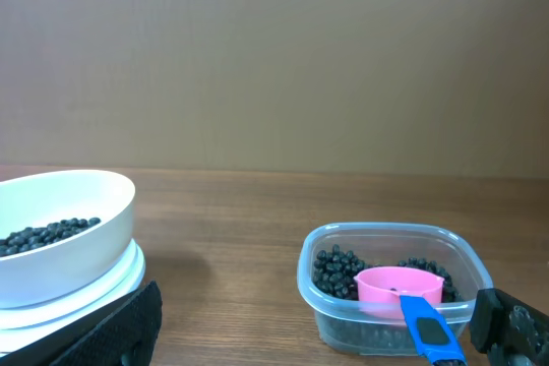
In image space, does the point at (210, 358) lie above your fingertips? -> no
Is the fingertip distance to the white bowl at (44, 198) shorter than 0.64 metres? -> yes
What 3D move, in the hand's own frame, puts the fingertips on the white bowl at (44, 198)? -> left 0.307 metres, then down 0.094 metres, then forward 0.245 metres
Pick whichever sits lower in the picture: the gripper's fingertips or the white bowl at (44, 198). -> the gripper's fingertips
